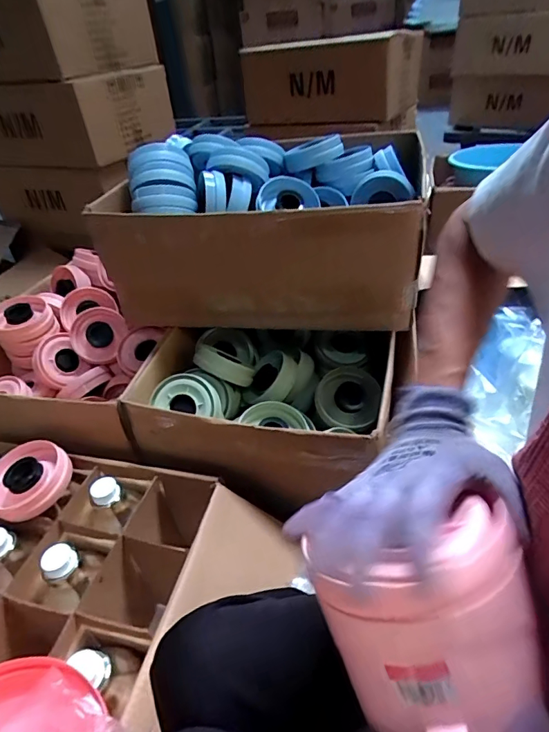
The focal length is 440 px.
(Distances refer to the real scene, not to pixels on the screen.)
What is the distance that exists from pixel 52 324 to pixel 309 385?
2.117 feet

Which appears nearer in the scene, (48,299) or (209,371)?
(209,371)

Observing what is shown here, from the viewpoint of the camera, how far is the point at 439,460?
29.5 centimetres

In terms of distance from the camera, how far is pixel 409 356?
0.835 m

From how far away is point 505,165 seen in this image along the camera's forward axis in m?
0.335

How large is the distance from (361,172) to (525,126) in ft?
6.532

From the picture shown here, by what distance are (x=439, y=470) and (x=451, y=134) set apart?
9.009ft

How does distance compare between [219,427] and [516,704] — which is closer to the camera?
[516,704]

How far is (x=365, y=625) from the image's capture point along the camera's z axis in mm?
249

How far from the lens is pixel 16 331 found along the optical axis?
101.4 cm

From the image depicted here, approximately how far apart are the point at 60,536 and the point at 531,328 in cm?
89.3

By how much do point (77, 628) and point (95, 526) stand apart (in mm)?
156

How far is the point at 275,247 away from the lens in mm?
749

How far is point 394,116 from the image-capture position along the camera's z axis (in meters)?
1.610

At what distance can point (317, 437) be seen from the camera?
0.663 metres

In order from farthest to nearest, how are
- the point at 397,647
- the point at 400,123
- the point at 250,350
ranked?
the point at 400,123
the point at 250,350
the point at 397,647

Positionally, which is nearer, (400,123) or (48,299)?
(48,299)

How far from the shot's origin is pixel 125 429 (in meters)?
0.788

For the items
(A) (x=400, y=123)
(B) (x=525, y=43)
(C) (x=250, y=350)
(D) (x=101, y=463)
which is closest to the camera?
(D) (x=101, y=463)

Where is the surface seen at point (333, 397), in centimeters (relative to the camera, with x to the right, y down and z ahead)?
(11.9, 6.3, 88.3)

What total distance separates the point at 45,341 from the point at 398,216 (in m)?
0.830

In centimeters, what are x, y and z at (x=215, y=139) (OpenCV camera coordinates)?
(-13.2, -50.7, 98.2)

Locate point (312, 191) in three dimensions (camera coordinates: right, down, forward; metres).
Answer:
(0.084, -0.379, 0.956)
